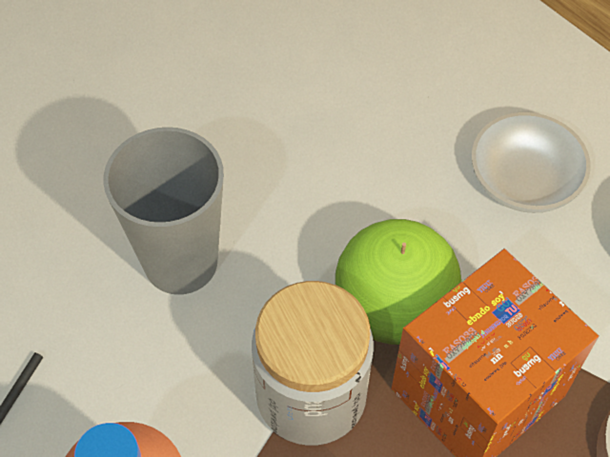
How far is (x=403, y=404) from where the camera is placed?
26.61 inches

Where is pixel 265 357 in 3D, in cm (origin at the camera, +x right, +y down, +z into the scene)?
(-2.2, 7.2, 58.6)

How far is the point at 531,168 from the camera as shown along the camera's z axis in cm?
76.8

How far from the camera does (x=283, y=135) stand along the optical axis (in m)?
0.79

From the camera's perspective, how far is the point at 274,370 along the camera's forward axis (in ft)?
1.91

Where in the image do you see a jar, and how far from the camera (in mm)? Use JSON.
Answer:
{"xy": [312, 362], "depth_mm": 584}

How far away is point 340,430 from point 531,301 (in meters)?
0.14

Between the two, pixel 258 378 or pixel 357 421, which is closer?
pixel 258 378

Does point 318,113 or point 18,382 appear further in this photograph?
point 318,113

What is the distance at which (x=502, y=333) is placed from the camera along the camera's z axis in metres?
0.60

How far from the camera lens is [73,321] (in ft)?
2.32

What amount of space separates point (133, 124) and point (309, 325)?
272 mm

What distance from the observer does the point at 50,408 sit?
0.68m

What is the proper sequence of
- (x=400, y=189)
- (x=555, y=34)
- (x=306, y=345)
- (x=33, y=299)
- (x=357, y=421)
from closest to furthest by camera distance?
(x=306, y=345), (x=357, y=421), (x=33, y=299), (x=400, y=189), (x=555, y=34)

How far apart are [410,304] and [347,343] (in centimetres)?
6.8

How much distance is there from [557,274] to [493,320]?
142mm

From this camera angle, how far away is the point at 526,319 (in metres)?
0.60

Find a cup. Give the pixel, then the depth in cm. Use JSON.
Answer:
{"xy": [169, 192], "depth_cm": 70.4}

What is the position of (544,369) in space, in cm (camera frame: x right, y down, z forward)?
(13.4, 7.9, 58.8)
